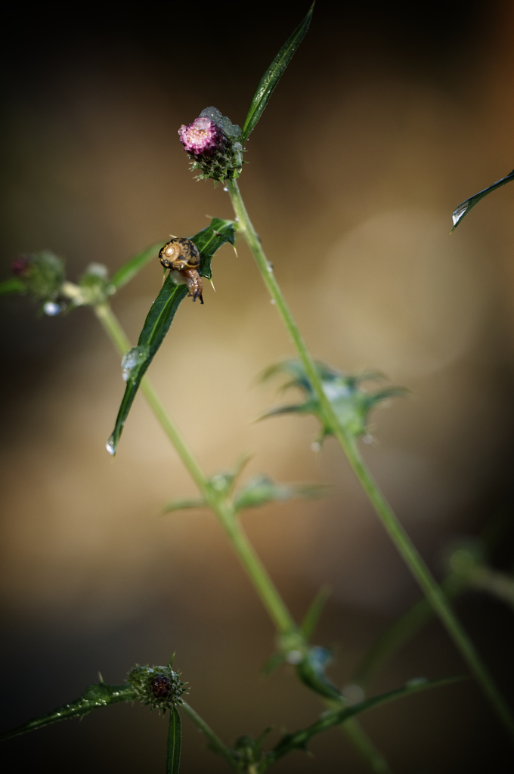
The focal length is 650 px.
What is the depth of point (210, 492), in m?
0.195
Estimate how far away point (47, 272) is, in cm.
19.5
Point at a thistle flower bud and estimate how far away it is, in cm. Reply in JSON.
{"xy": [213, 146], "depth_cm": 13.4}
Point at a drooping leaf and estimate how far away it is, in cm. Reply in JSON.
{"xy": [164, 322], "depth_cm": 12.2}
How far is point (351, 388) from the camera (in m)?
0.192
